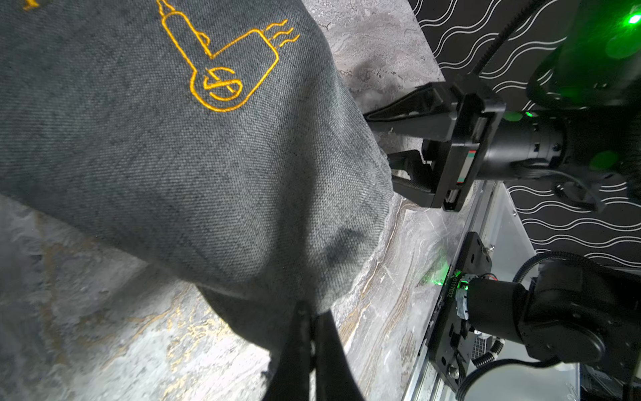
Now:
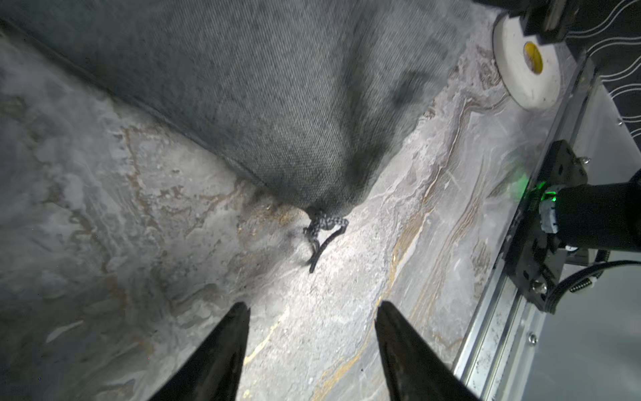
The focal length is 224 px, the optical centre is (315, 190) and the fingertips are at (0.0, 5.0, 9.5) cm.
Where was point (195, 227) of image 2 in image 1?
[116, 356]
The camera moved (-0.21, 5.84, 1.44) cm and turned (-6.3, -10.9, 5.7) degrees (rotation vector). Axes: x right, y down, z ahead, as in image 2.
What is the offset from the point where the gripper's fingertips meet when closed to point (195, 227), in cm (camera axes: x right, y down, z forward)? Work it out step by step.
In image 1: (116, 356)
Lens distortion: small
Without the rotation = (116, 356) rotated by (6.3, 10.9, -5.7) degrees = (204, 317)
Parallax in y = 317 - 227 = 90 px
Pixels from centre = 317 - 190 = 127 px
Depth = (focal length × move down - pixels from centre × move ahead) / parallax = (224 × 5.84 - 127 × 1.44) / 90 = (1308.16 - 182.88) / 90 = 1125.28 / 90 = 12.5 cm
Right of the camera = (x - centre x) × depth / focal length = (195 - 315) × 12.5 / 224 = -6.7 cm
Down from the camera = (y - centre y) × depth / focal length = (227 - 190) × 12.5 / 224 = 2.1 cm
From the fingertips = (right, down, depth) - fingertips = (-6.7, 2.1, 12.5) - (0.0, 5.0, 9.5) = (-6.7, -2.9, 3.0) cm
Would closing now pinch that exact spot? no
